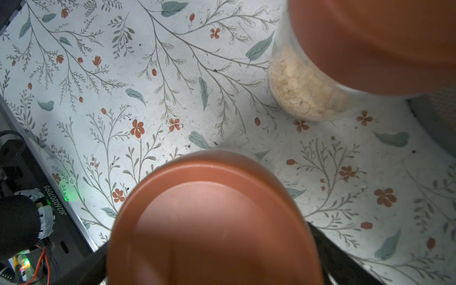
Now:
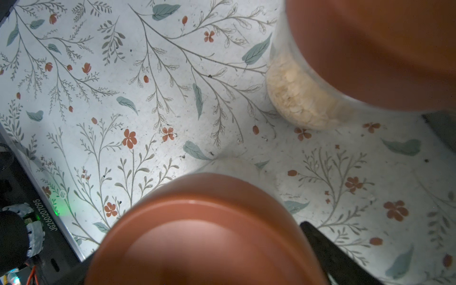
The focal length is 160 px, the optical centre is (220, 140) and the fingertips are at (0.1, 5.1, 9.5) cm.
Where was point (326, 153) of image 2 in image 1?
[323, 144]
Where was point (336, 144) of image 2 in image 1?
[332, 136]
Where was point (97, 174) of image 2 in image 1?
[105, 162]
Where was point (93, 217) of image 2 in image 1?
[101, 202]
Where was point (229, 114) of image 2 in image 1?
[232, 106]
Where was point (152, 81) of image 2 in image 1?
[159, 74]
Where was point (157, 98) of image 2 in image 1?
[165, 90]
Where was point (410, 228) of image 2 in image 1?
[397, 214]
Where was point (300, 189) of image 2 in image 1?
[298, 177]
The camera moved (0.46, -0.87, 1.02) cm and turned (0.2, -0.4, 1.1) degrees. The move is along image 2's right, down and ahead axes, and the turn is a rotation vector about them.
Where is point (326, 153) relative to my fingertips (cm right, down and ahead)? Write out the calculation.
Same point in image 1: (323, 144)
Lens distortion: small
Corrected for the turn = (323, 144) rotated by (-0.2, 0.4, -1.1) degrees = (325, 143)
Disparity in y = 143 − 153 = -10 px
Pixels from centre = 143 − 140 = 3 px
Depth = (focal length × move down − pixels from centre × move ahead) ÷ disparity = (160 × (-0.87) − 3 × 1.02) ÷ (-10) = (-139.2 − 3.06) ÷ (-10) = -142.26 ÷ (-10) = 14.2 cm
Right of the camera = (x − centre x) × depth ÷ focal length = (326 − 220) × 14.2 ÷ 160 = 9.4 cm
Down from the camera = (y − centre y) × depth ÷ focal length = (153 − 140) × 14.2 ÷ 160 = 1.2 cm
Offset = (right, down, depth) − fingertips = (9.4, 1.2, 14.2) − (0.1, 5.1, 9.5) = (9.3, -3.9, 4.7) cm
If I closed now, would that point be between the fingertips? no
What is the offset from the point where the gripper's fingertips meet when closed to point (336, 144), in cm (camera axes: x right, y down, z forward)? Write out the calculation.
Same point in image 1: (332, 136)
Lens distortion: small
Corrected for the turn = (332, 136) rotated by (-0.2, 0.4, -1.1) degrees = (334, 134)
Disparity in y = 134 − 144 = -10 px
Pixels from centre = 134 − 140 = -6 px
Depth = (focal length × move down − pixels from centre × move ahead) ÷ disparity = (160 × (-0.87) − (-6) × 1.02) ÷ (-10) = (-139.2 − (-6.12)) ÷ (-10) = -133.08 ÷ (-10) = 13.3 cm
Right of the camera = (x − centre x) × depth ÷ focal length = (336 − 220) × 13.3 ÷ 160 = 9.6 cm
Down from the camera = (y − centre y) × depth ÷ focal length = (144 − 140) × 13.3 ÷ 160 = 0.3 cm
Offset = (right, down, depth) − fingertips = (9.6, 0.3, 13.3) − (0.1, 5.1, 9.5) = (9.5, -4.8, 3.8) cm
If I closed now, would that point be between the fingertips? no
